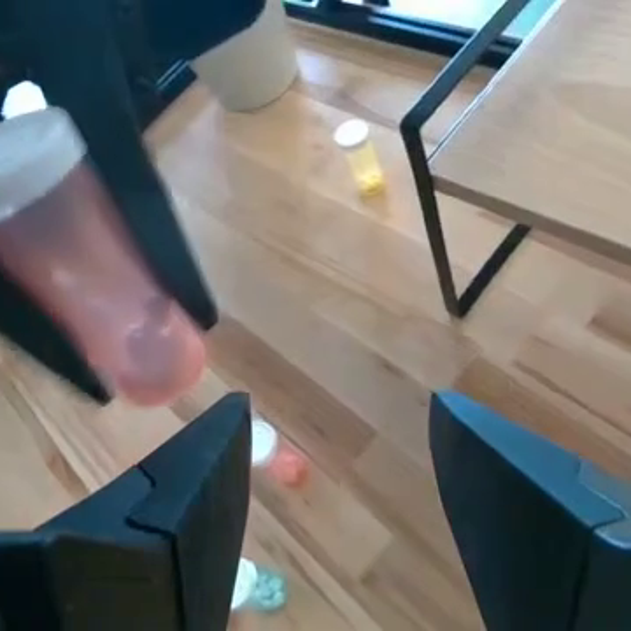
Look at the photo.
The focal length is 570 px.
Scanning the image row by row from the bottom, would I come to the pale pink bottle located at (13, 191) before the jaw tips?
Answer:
no
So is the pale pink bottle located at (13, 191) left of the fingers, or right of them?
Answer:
left
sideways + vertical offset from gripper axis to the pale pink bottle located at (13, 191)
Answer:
left: 62 mm, up: 41 mm
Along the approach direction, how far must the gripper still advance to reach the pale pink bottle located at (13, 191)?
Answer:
7 mm
